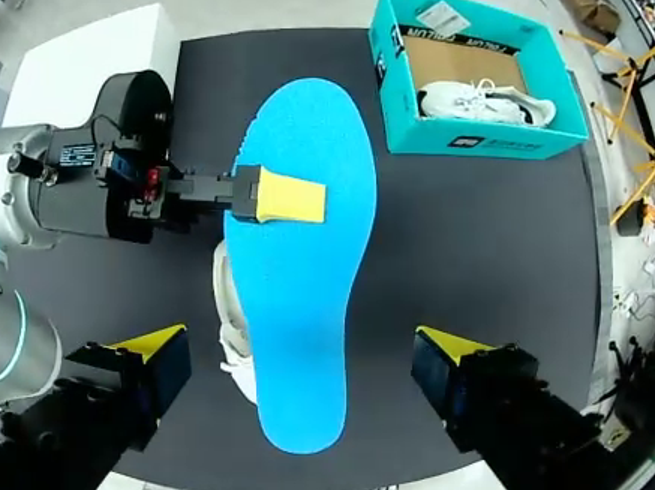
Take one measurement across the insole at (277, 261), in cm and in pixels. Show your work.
True size ≈ 7.4 cm
Opposite edges: (228, 254), (356, 273)
Size in the image = sqrt((356 - 228)^2 + (273 - 254)^2) = 129 px
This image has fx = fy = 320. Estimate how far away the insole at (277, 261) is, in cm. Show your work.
Depth = focal length * true size / size in the image = 320 * 7.4 / 129 = 18.4 cm
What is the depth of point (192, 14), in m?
1.432
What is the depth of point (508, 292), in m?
0.524
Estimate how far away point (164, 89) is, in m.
0.194
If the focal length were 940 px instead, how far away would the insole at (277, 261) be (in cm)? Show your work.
Depth = focal length * true size / size in the image = 940 * 7.4 / 129 = 53.9 cm
